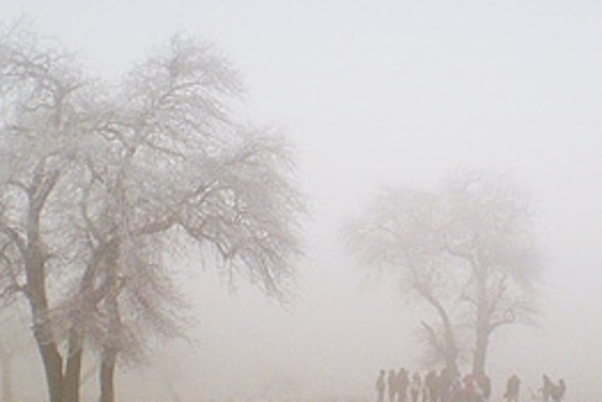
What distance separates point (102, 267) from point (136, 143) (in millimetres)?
3558

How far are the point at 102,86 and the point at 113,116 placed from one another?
141cm

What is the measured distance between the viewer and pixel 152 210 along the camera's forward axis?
16822 mm

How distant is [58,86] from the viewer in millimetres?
17756

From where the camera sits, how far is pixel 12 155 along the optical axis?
55.1 feet

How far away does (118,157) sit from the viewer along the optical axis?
55.0 ft

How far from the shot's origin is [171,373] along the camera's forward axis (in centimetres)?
5155

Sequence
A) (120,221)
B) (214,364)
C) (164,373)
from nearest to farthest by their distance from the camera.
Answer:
1. (120,221)
2. (164,373)
3. (214,364)

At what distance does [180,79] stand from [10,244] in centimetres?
634

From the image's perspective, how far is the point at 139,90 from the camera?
17.5 metres

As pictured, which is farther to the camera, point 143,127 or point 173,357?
point 173,357

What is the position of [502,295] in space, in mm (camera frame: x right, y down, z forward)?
(10169, 4615, 29369)

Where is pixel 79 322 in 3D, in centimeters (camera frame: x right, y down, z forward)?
(-541, 292, 1687)

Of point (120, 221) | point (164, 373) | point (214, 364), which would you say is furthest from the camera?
point (214, 364)

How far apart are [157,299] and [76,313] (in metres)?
2.09

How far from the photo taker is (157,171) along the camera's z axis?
16.9 m

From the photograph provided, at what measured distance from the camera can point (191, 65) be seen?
17845 millimetres

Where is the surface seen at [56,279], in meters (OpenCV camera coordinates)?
(-6.80, 2.05, 19.05)

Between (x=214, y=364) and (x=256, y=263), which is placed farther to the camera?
(x=214, y=364)

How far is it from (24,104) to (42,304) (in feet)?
18.1

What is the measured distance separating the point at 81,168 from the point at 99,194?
0.98m

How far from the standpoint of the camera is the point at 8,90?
1828 centimetres

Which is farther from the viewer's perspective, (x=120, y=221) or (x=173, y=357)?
(x=173, y=357)
